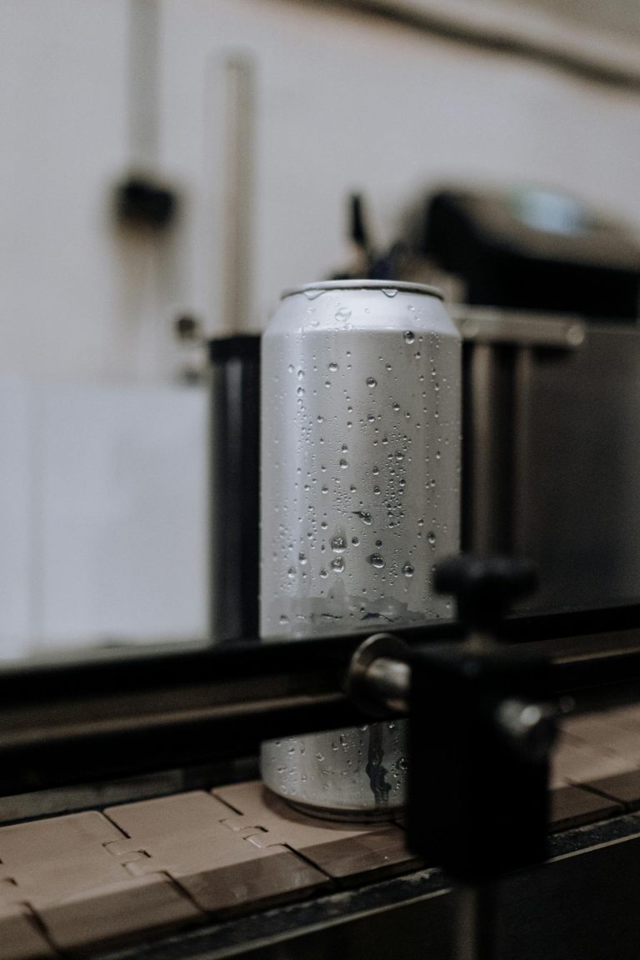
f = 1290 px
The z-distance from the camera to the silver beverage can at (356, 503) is 42.9 cm.
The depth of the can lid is 43.5 cm.
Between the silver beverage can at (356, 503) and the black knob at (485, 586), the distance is 10.4 cm.
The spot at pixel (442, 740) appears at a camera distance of 33.5 cm.
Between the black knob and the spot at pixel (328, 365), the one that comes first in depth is the black knob.
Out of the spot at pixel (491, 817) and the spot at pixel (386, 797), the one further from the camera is the spot at pixel (386, 797).
